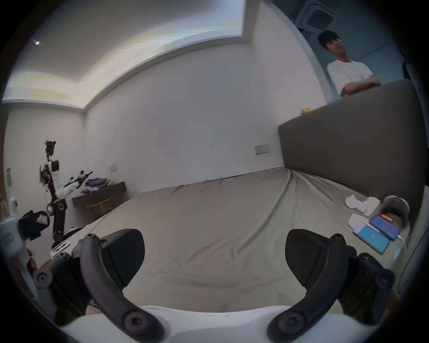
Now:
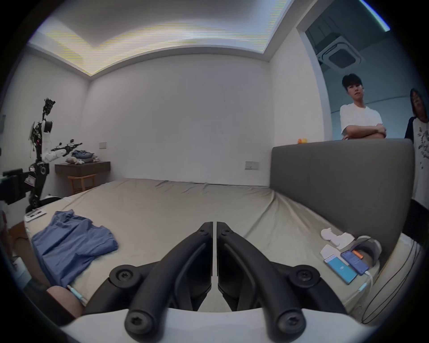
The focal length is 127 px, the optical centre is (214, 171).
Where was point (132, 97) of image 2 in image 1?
[128, 116]
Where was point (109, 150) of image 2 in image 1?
[120, 170]
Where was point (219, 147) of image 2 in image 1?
[224, 139]
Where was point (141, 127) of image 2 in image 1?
[145, 141]
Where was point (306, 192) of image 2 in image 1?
[321, 162]
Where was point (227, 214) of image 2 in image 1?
[247, 203]
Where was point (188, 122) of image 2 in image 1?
[187, 124]
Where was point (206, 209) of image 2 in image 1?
[223, 203]
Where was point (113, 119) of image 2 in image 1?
[116, 141]
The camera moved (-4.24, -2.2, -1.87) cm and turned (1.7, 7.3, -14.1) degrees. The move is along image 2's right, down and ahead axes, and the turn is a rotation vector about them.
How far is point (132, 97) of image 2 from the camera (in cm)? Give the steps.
In image 1: (128, 116)
Lens distortion: too large to triangulate
Depth ≈ 140.3 cm
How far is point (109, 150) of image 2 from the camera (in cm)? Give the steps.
In image 1: (120, 170)
Lens distortion: too large to triangulate
Depth ≈ 149.4 cm
